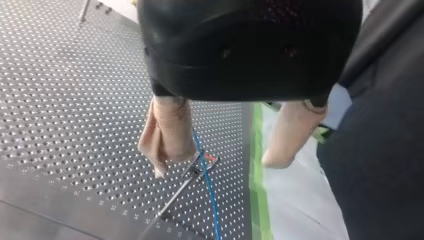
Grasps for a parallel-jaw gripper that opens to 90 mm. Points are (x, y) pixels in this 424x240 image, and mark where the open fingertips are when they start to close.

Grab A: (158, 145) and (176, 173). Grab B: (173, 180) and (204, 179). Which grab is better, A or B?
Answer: B

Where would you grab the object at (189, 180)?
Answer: [[179, 163], [198, 193]]

